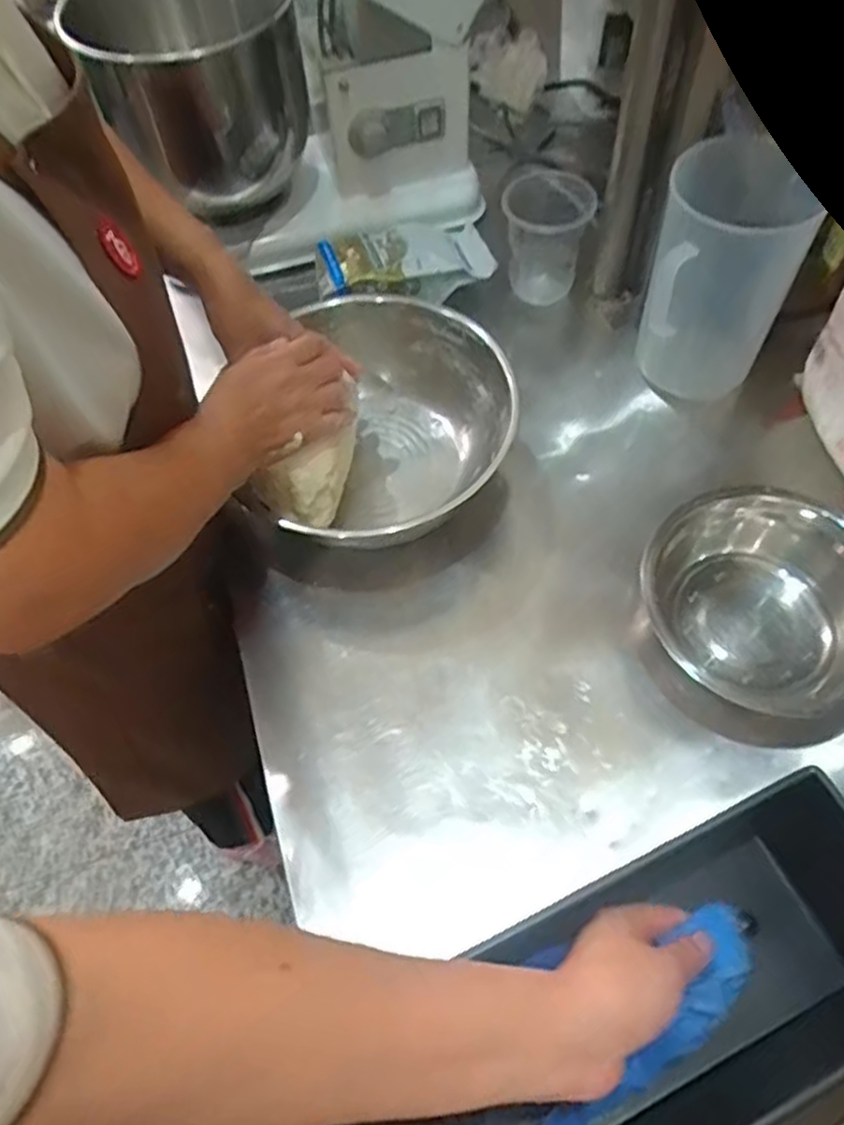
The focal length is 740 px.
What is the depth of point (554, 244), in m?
0.766
